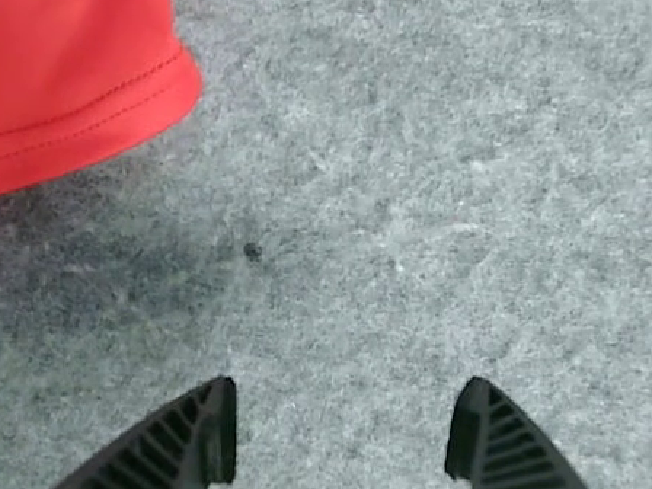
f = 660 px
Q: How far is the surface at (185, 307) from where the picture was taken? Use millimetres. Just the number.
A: 202
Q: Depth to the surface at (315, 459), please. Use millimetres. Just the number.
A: 195
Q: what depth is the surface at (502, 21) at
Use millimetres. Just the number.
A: 218
